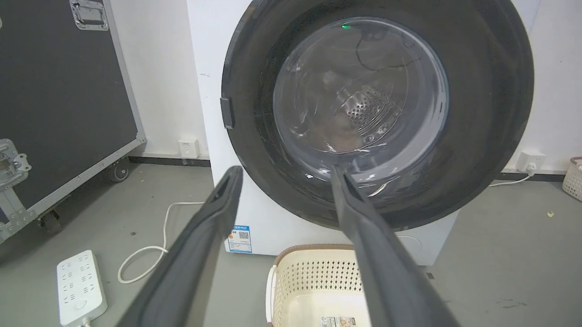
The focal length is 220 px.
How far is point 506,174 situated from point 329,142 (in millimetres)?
1100

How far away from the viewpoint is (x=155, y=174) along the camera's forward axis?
113.9 centimetres

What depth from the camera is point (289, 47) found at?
0.41m

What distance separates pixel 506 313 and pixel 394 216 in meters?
0.45

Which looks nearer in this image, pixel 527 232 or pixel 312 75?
pixel 312 75

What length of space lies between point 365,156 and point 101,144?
103.4 cm

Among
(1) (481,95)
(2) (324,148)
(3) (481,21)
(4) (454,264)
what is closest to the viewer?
(3) (481,21)

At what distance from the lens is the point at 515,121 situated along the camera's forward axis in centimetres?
32.6

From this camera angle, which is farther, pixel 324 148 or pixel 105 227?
pixel 105 227

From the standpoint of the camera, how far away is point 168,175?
1129 millimetres

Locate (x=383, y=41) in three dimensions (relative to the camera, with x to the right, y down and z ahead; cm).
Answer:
(16.9, -21.3, 39.7)

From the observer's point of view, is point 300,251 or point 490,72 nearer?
point 490,72

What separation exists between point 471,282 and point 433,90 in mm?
584

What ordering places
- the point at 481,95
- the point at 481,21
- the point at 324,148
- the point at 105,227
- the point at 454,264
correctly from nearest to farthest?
1. the point at 481,21
2. the point at 481,95
3. the point at 324,148
4. the point at 454,264
5. the point at 105,227

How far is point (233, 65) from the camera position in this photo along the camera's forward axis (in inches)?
15.75

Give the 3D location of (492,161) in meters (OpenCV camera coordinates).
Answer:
(0.339, 0.005, 0.361)

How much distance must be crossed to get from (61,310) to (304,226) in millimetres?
648

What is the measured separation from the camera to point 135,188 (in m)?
1.03

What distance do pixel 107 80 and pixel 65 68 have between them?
0.18m

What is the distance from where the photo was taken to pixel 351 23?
14.98 inches

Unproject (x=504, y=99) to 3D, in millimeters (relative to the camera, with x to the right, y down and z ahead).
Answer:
(337, -95, 336)

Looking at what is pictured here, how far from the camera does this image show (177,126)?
1124 millimetres

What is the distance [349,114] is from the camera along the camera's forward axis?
1.595ft
